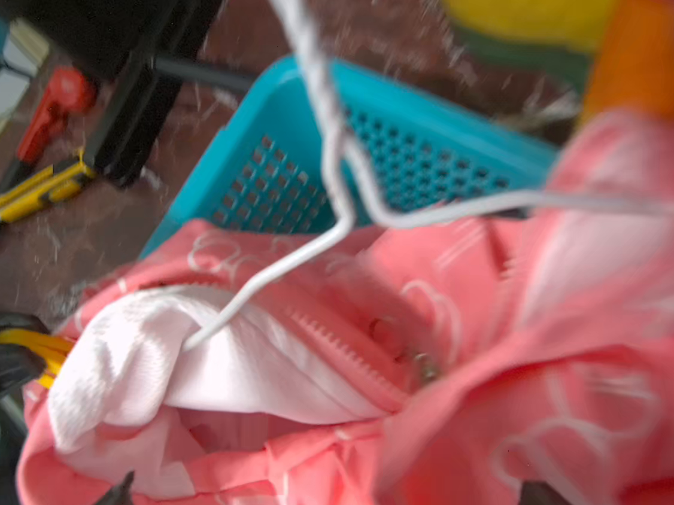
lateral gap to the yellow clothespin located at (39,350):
10 cm left
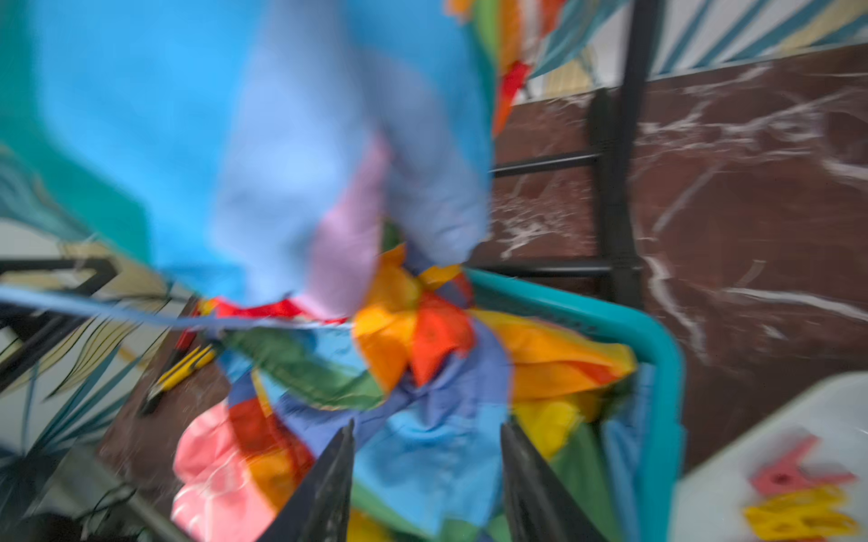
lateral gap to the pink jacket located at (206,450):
18 cm left
